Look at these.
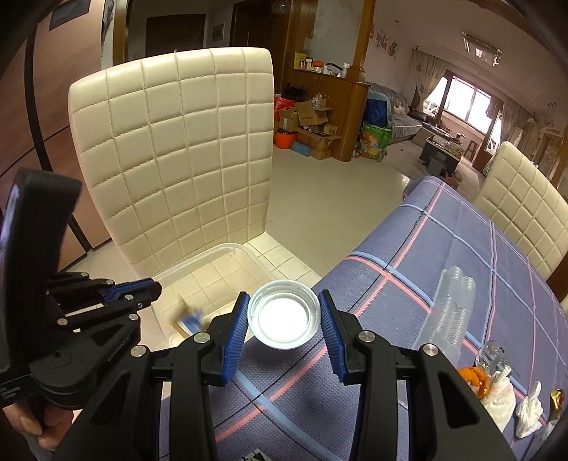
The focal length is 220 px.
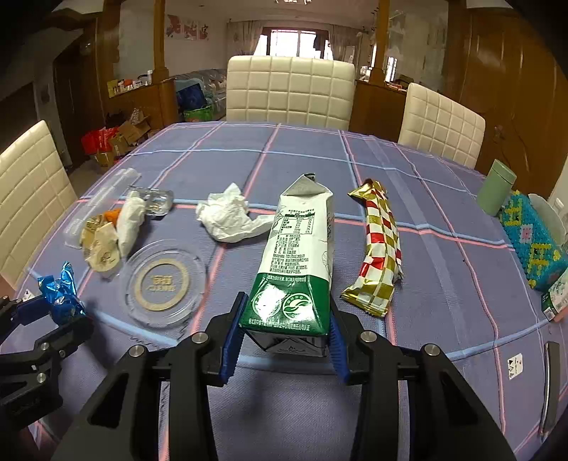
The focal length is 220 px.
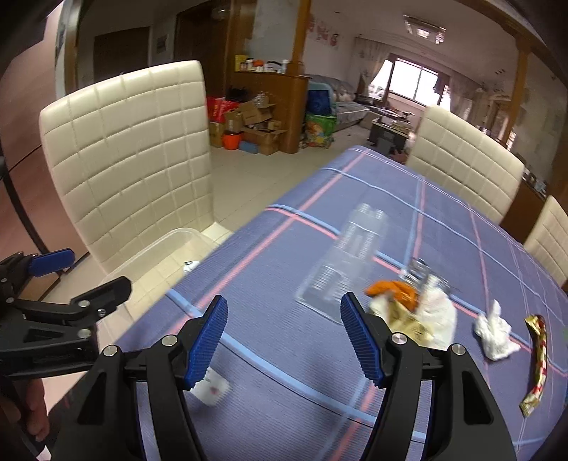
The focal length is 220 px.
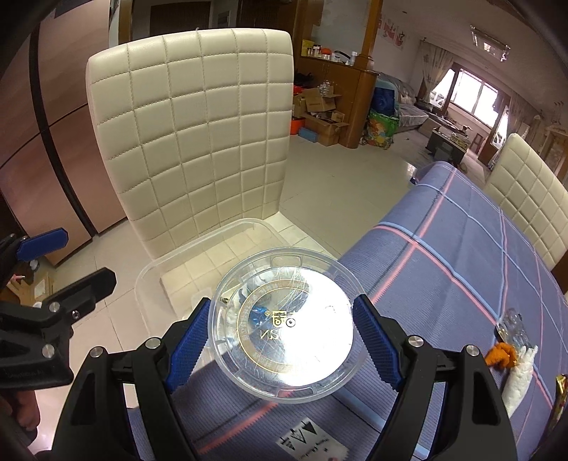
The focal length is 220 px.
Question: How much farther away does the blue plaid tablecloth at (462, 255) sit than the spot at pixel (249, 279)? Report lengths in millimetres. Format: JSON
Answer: {"answer_mm": 70}

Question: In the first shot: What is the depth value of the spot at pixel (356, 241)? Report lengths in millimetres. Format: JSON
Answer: {"answer_mm": 1331}

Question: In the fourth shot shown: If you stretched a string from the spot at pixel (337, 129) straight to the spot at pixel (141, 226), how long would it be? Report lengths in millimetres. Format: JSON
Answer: {"answer_mm": 2072}

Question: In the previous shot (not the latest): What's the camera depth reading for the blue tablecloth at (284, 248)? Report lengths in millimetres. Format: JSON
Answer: {"answer_mm": 229}

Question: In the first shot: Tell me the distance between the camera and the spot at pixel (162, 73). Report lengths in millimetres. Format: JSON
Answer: {"answer_mm": 228}

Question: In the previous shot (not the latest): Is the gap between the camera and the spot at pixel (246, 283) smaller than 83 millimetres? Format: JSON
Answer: {"answer": false}

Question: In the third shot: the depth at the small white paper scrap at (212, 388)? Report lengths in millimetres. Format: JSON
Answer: {"answer_mm": 125}

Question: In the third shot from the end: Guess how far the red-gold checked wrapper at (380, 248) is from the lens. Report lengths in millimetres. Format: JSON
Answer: {"answer_mm": 172}

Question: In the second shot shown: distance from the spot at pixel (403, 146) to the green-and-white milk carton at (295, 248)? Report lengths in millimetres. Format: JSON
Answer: {"answer_mm": 540}

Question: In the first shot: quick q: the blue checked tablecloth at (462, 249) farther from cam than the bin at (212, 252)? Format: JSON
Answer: {"answer": false}

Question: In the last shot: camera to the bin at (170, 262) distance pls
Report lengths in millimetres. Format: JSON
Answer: {"answer_mm": 334}

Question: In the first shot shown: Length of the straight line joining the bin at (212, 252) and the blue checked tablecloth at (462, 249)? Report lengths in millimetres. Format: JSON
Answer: {"answer_mm": 421}

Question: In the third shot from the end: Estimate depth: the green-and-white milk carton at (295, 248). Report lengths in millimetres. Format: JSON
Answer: {"answer_mm": 115}

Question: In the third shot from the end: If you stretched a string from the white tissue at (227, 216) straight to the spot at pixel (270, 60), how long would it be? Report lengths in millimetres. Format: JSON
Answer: {"answer_mm": 595}

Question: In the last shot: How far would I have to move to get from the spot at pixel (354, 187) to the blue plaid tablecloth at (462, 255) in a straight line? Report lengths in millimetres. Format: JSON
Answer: {"answer_mm": 1499}

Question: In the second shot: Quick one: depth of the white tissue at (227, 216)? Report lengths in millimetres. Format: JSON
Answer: {"answer_mm": 200}

